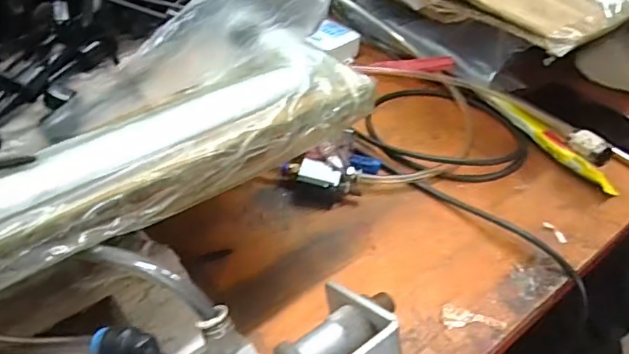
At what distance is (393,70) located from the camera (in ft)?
2.026

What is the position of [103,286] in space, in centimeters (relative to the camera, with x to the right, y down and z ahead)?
(-12.1, 6.3, 29.7)

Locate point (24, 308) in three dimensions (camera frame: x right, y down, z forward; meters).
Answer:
(-0.162, 0.074, 0.289)

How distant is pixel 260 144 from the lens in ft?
0.917

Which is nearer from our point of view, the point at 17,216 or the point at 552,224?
the point at 17,216

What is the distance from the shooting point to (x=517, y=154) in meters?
0.512

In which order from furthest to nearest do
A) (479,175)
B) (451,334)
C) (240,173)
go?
(479,175)
(451,334)
(240,173)

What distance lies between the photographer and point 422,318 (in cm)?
35.9

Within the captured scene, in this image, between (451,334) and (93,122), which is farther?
(451,334)

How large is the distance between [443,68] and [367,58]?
102 millimetres

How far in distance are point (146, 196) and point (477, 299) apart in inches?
9.86

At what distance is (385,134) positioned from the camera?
1.735 ft

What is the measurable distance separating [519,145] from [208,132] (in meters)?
0.364

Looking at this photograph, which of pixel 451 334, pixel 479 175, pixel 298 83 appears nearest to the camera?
pixel 298 83

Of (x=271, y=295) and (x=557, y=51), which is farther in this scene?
(x=557, y=51)

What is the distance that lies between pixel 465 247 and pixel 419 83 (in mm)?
252

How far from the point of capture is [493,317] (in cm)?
36.4

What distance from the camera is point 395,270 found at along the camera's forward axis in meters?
0.390

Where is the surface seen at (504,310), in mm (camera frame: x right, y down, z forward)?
(136, 95, 369)

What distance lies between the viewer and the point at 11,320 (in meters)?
0.280

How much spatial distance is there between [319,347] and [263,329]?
0.311ft

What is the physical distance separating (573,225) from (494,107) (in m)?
0.167

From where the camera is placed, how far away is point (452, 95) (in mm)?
572
